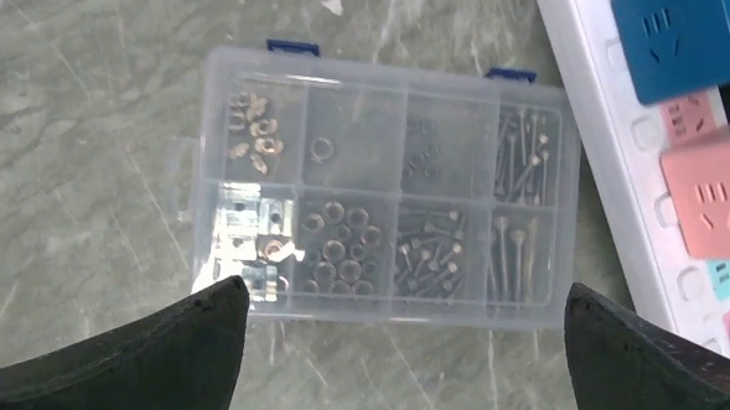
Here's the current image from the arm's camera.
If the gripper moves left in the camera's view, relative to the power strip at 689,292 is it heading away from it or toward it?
Away from it
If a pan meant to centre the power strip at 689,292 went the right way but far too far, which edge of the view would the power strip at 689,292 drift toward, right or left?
Left
